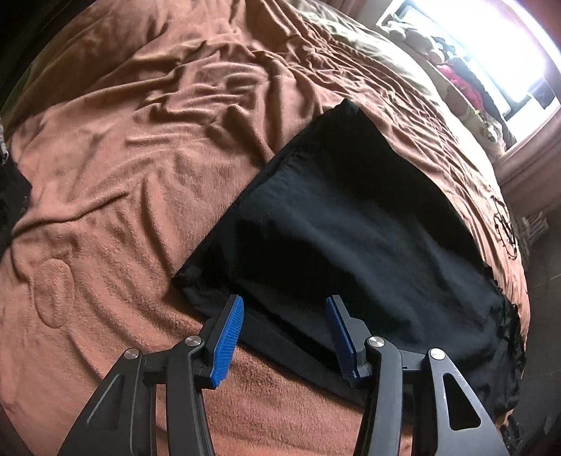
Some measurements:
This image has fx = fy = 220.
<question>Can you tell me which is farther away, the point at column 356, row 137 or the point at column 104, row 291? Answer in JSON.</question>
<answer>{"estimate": "point at column 356, row 137"}</answer>
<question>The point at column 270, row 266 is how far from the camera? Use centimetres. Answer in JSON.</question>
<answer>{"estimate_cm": 14.5}</answer>
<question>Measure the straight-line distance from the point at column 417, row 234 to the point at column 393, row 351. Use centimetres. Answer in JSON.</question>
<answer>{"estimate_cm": 18.4}</answer>
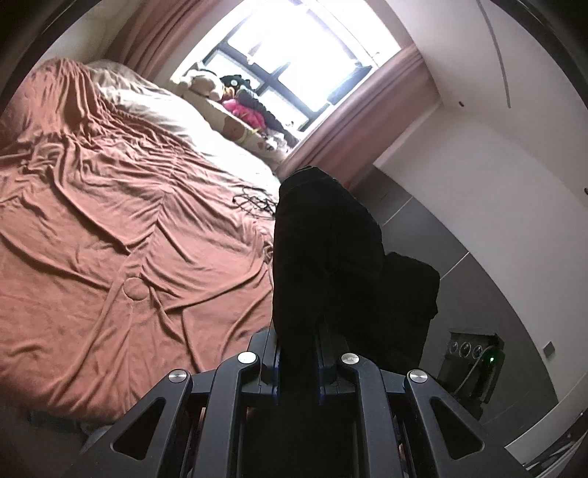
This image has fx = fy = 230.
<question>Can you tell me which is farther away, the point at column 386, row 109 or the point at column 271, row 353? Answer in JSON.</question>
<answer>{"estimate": "point at column 386, row 109"}</answer>
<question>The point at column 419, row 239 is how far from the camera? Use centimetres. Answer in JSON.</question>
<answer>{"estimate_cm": 156.9}</answer>
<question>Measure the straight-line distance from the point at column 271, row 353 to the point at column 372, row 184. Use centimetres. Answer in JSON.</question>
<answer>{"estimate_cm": 218.3}</answer>
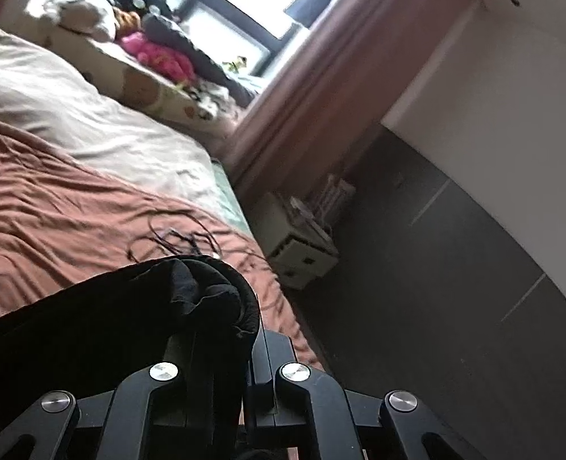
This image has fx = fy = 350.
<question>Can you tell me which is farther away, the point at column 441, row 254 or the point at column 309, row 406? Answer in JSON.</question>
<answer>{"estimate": "point at column 441, row 254"}</answer>
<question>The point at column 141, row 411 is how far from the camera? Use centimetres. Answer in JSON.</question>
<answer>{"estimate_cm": 6.4}</answer>
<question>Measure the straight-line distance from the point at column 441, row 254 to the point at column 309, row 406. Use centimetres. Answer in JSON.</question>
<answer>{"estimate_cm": 166.6}</answer>
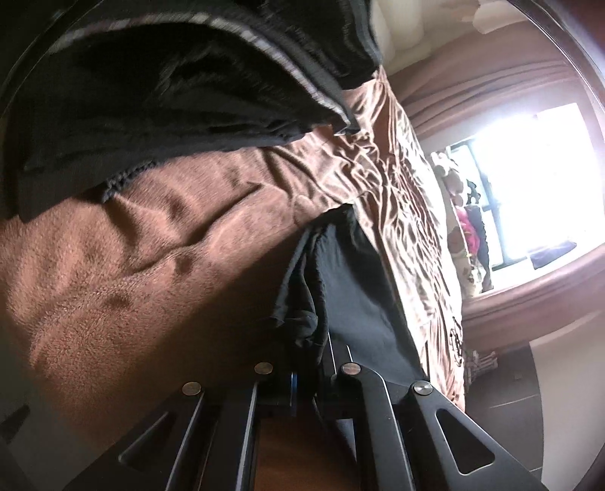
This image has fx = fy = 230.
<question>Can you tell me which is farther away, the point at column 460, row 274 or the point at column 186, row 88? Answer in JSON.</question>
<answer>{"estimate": "point at column 460, row 274"}</answer>
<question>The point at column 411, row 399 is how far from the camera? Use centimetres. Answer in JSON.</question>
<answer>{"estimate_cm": 6.2}</answer>
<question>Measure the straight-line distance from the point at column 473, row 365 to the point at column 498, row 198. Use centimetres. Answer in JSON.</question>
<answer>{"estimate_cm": 166.0}</answer>
